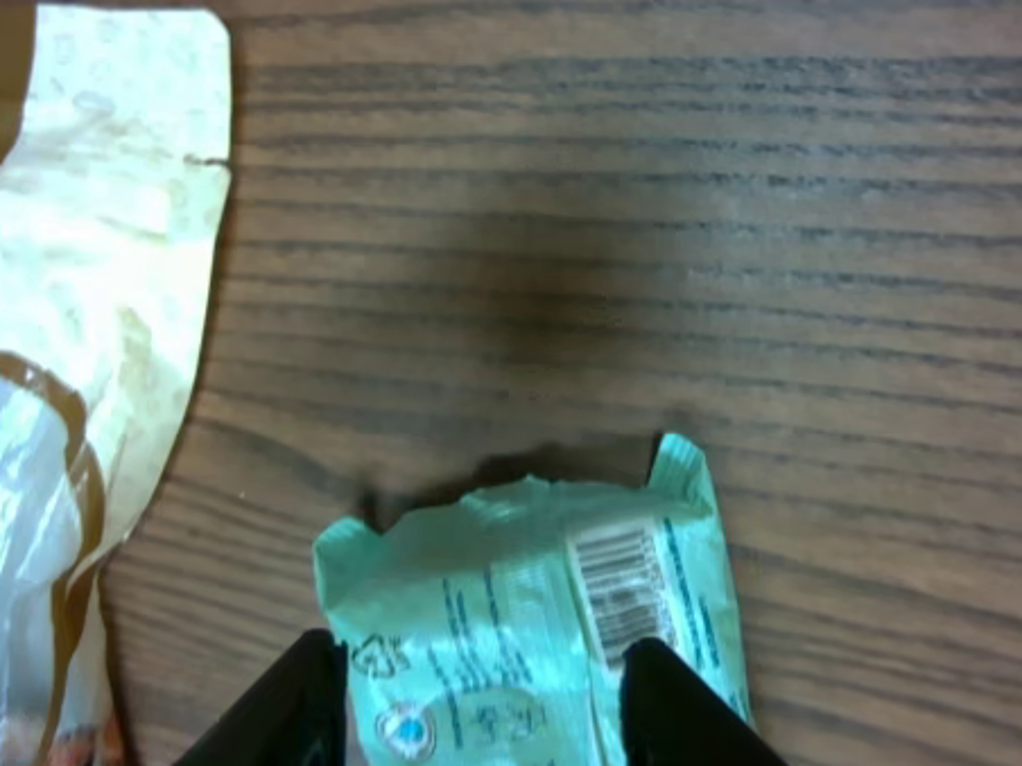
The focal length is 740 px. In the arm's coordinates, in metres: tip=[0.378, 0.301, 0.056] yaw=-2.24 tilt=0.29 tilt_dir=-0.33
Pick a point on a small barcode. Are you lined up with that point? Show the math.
Small barcode: at (616, 561)
Going straight down, the gripper lands at: (517, 593)
Gap right in the picture: about 0.015 m
Gap up in the picture: about 0.005 m
Picture right, in the arm's axes = (cos(yaw), sin(yaw)) = (cos(-2.24), sin(-2.24)) = (-0.620, -0.784)
Picture up, in the arm's axes = (-sin(yaw), cos(yaw)) = (0.784, -0.620)
Move = gap right * picture right + gap up * picture up = 0.015 * (-0.620, -0.784) + 0.005 * (0.784, -0.620) = (-0.005, -0.015) m
New position = tip + move = (0.378, 0.301) + (-0.005, -0.015) = (0.373, 0.286) m
Distance to move = sqrt((-0.005)^2 + (-0.015)^2) = 0.016 m
Lined up (within 0.02 m)? 0.016 < 0.02, so yes
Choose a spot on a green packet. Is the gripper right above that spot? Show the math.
Green packet: at (491, 602)
Going straight down, the gripper lands at: (517, 593)
Gap right in the picture: about -0.005 m
Gap up in the picture: about -0.002 m
Picture right, in the arm's axes = (cos(yaw), sin(yaw)) = (cos(-2.24), sin(-2.24)) = (-0.620, -0.784)
Picture up, in the arm's axes = (-sin(yaw), cos(yaw)) = (0.784, -0.620)
Move = gap right * picture right + gap up * picture up = -0.005 * (-0.620, -0.784) + (-0.002) * (0.784, -0.620) = (0.002, 0.005) m
New position = tip + move = (0.378, 0.301) + (0.002, 0.005) = (0.380, 0.306) m
Distance to move = sqrt(0.002^2 + 0.005^2) = 0.005 m
Lined up (within 0.02 m)? 0.005 < 0.02, so yes
